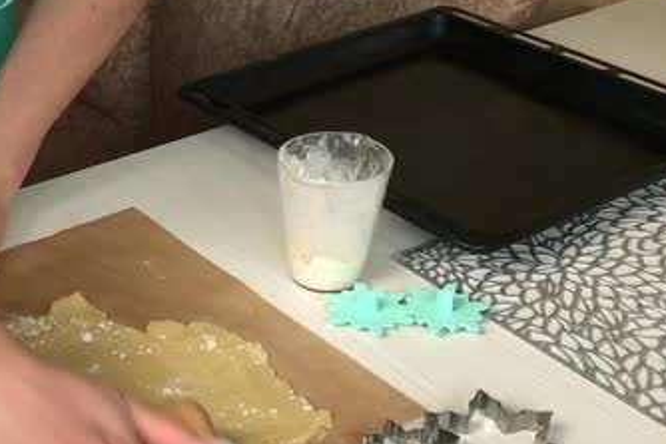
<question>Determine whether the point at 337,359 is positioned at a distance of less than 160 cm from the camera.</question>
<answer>Yes</answer>
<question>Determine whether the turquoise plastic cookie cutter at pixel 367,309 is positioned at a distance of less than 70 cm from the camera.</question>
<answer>No</answer>
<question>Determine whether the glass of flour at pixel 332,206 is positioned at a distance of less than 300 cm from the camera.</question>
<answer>Yes</answer>
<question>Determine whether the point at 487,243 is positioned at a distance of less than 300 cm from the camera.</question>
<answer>Yes</answer>
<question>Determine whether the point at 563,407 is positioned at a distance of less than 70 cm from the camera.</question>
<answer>No</answer>
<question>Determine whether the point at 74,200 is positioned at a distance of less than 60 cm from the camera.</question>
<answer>No</answer>
